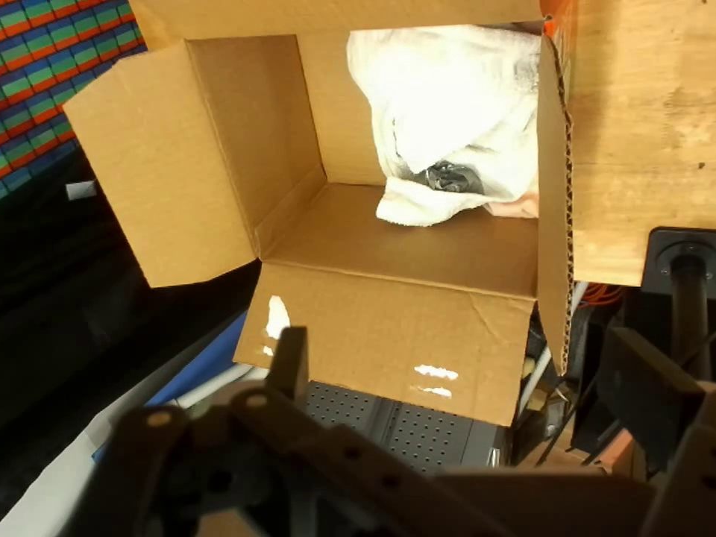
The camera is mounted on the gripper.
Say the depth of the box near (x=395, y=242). About 22.1 inches.
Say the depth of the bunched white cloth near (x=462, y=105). About 18.7 inches.
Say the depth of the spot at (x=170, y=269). About 20.4 inches.
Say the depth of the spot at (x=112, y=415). About 48.6 inches.
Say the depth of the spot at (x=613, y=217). About 22.7 inches.
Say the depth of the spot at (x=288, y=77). About 22.7 inches.
